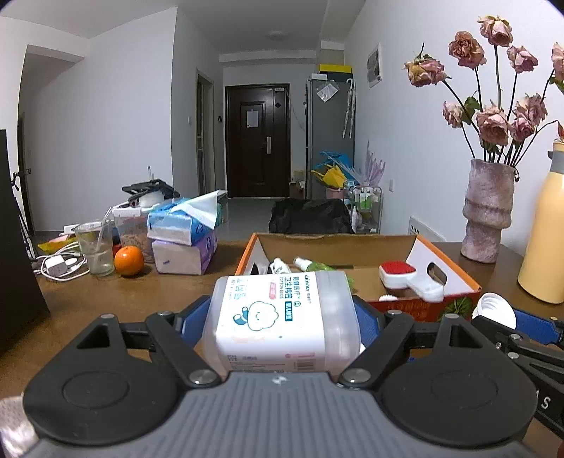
From where the camera sits, does the spot at (306, 366) lie nearer than the spot at (123, 145)?
a) No b) Yes
Answer: b) Yes
which one is more distant the spot at (363, 86) or the spot at (228, 315)
a) the spot at (363, 86) b) the spot at (228, 315)
Answer: a) the spot at (363, 86)
What's the range from the camera to the spot at (260, 219)?
a) 11.4 feet b) 7.1 feet
Answer: a) 11.4 feet
So is the spot at (304, 239) further from the camera than 0.7 feet, would you say?
a) Yes b) No
Answer: a) Yes
Given 6 feet, is the spot at (324, 128) nearer the camera than that?
a) No b) Yes
Answer: a) No
Measure how far the spot at (324, 128) and the spot at (363, 86) are from each other.
a) 1.4 feet b) 2.3 feet
Answer: b) 2.3 feet
